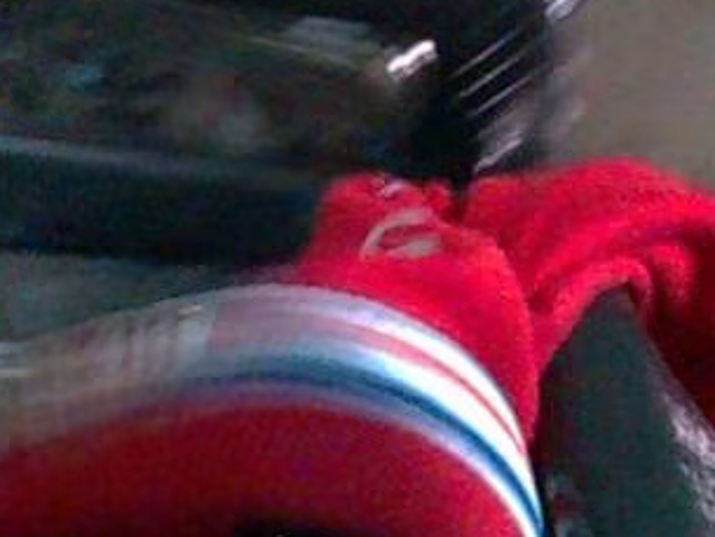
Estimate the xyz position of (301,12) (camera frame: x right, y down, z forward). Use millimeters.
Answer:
(-24, -112, 411)

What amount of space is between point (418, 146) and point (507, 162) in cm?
5.8

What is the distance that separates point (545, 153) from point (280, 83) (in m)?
0.16

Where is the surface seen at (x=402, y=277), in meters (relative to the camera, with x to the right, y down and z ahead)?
(0.003, 0.001, 0.068)

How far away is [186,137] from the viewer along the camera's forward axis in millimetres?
398

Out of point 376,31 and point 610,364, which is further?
point 376,31

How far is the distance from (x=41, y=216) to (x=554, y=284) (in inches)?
12.94

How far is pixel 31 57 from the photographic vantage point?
0.36m

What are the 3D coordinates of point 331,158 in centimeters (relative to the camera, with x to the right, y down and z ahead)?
(-1.1, -5.0, 43.3)

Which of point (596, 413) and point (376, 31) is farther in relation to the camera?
point (376, 31)

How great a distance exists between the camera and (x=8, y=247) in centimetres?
37.1

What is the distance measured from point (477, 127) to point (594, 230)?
408 mm

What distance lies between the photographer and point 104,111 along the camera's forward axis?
0.38 metres

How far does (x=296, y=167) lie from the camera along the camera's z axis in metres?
0.43

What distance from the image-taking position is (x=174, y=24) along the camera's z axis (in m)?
0.39

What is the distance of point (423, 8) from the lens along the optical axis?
0.43 meters

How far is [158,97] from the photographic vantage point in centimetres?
38.9

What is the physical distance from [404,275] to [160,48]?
34.2 centimetres

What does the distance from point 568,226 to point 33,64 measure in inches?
12.57

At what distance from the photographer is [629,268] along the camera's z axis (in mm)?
80
